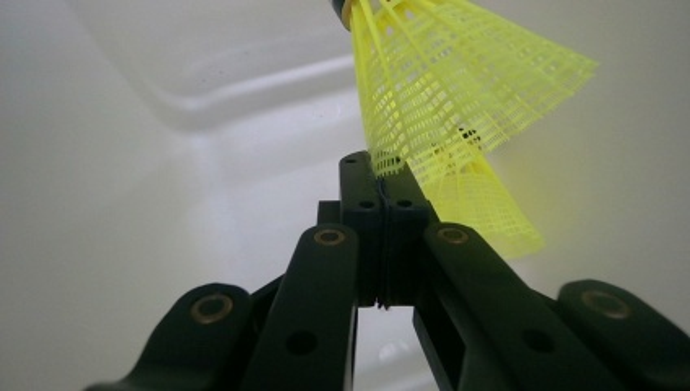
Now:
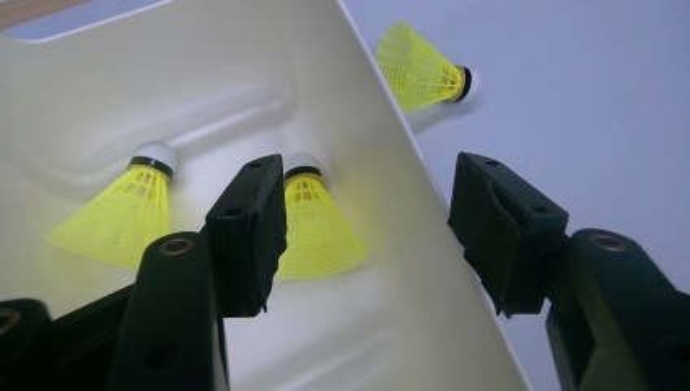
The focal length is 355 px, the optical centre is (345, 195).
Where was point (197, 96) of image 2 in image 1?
[331, 20]
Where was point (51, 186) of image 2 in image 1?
[146, 106]
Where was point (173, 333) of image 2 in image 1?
on the gripper
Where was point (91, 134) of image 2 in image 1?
[199, 47]
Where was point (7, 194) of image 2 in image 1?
[95, 108]
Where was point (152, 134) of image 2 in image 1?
[272, 59]
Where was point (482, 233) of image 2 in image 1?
on the gripper
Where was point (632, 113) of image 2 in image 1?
out of view
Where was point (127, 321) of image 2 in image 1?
on the gripper
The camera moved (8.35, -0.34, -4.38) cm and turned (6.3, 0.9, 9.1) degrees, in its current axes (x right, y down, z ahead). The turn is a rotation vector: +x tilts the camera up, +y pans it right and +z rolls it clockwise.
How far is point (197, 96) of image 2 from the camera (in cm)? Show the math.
Same point in image 1: (331, 20)
Lens distortion: small
With the camera's turn undone = (331, 20) rotated by (-6.3, -0.9, -9.1) degrees = (303, 70)
Parallax in x = 303 - 197 = 106 px
Pixels from centre = 303 - 345 = -42 px
Depth = (focal length × move right - pixels from centre × move ahead) / parallax = (355 × 8.35 - (-42) × (-4.38)) / 106 = (2964.25 - 183.96) / 106 = 2780.29 / 106 = 26.2 cm
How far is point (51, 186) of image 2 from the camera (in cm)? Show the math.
Same point in image 1: (146, 106)
Lens distortion: small
With the camera's turn undone = (146, 106) rotated by (-6.3, -0.9, -9.1) degrees = (133, 178)
Parallax in x = 133 - 51 = 82 px
Pixels from centre = 133 - 345 = -212 px
Depth = (focal length × move right - pixels from centre × move ahead) / parallax = (355 × 8.35 - (-212) × (-4.38)) / 82 = (2964.25 - 928.56) / 82 = 2035.69 / 82 = 24.8 cm
